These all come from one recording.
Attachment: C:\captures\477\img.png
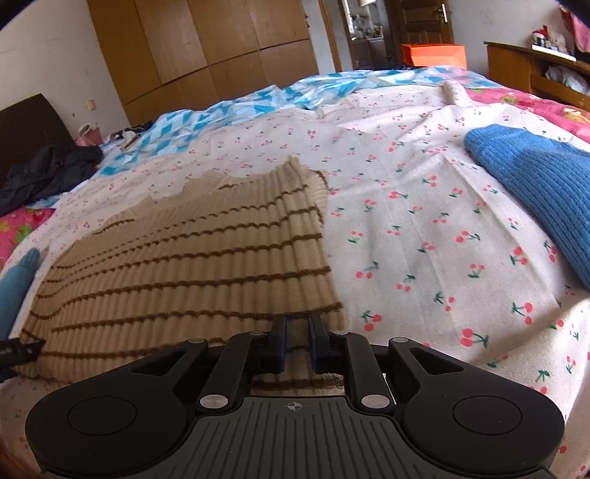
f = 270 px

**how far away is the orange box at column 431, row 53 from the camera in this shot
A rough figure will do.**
78 cm.

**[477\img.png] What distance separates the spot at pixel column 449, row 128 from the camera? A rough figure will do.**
33 cm.

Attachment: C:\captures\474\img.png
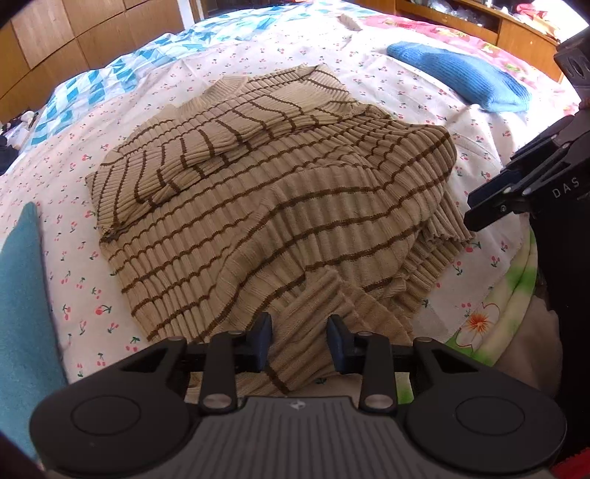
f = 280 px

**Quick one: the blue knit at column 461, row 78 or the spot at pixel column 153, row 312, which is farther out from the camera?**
The blue knit at column 461, row 78.

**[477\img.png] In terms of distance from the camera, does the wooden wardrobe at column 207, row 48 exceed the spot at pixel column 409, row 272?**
Yes.

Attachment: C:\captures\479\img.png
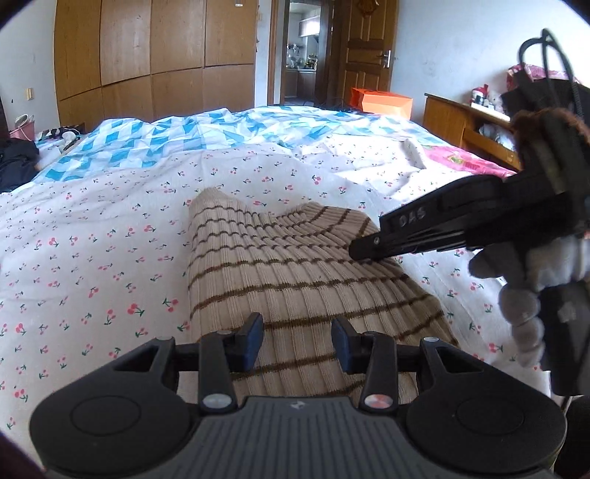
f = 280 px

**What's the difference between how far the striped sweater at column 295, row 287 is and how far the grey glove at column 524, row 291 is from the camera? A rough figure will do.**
7 cm.

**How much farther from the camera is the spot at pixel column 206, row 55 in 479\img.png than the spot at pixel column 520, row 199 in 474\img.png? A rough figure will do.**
148 cm.

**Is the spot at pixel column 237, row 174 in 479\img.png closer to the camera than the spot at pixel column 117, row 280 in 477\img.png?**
No.

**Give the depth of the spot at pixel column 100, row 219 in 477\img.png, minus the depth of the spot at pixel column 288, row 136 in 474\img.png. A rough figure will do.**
10 cm.

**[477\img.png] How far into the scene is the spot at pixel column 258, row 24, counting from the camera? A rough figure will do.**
157 cm.

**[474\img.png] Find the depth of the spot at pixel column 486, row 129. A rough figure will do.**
29 cm.

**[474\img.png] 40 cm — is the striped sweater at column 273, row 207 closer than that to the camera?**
Yes.

